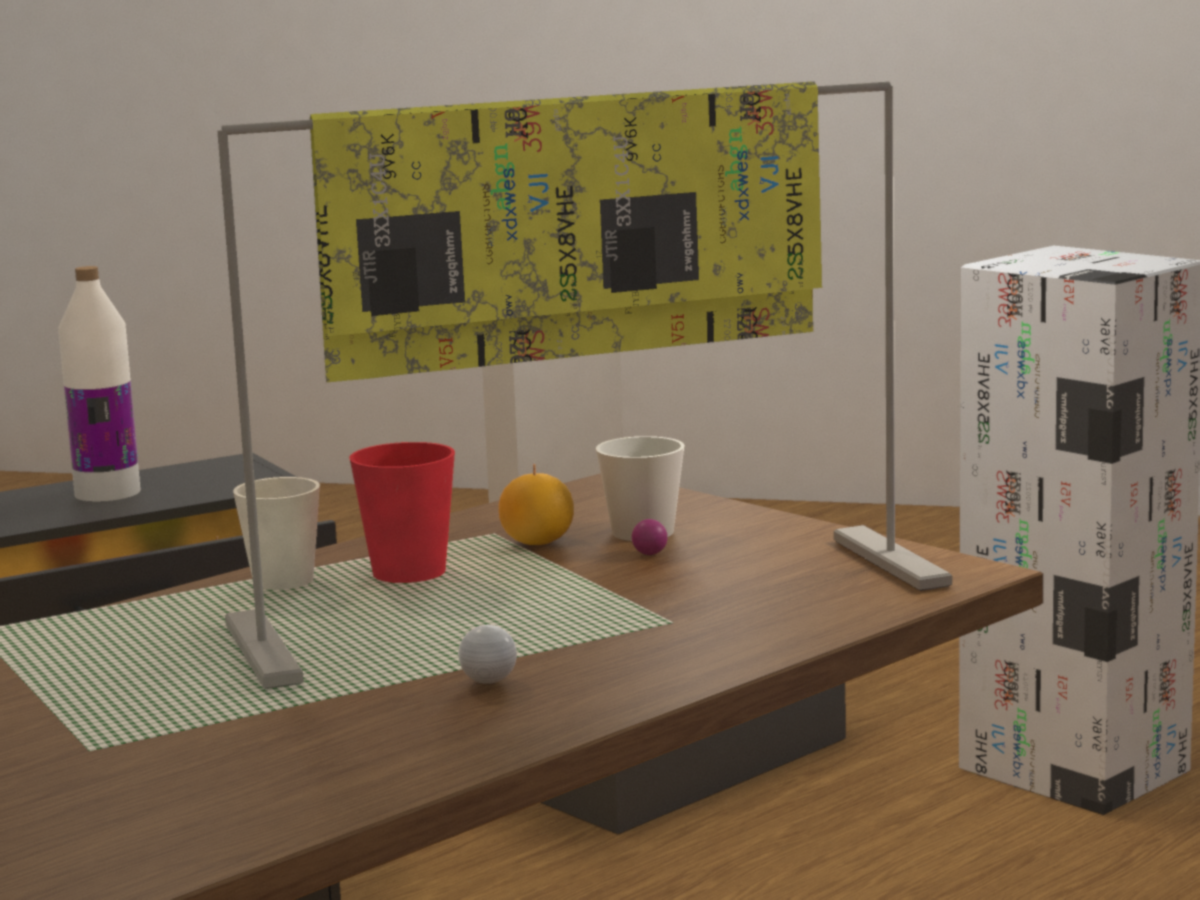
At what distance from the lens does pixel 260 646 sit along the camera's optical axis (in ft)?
5.336

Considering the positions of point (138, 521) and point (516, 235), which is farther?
point (138, 521)

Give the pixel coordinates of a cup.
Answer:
[640, 481]

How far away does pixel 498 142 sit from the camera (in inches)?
63.51

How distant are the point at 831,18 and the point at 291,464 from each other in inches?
70.47

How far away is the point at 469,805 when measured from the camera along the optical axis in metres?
1.378

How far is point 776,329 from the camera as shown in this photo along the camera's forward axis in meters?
1.741

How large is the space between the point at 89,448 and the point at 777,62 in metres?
2.494

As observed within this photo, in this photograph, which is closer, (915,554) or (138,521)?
(915,554)

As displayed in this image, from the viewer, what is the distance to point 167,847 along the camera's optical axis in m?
1.303

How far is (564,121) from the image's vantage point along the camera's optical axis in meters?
1.627

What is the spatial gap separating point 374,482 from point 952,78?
10.884 ft

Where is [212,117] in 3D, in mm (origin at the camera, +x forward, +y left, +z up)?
(5342, 967, 830)

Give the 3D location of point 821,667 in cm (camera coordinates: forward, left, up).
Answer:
(159.9, -16.6, -16.3)

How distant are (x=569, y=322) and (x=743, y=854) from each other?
5.658 feet

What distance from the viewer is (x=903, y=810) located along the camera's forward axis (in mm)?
3368

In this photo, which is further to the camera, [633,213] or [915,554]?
[915,554]

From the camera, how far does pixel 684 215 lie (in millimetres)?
1674
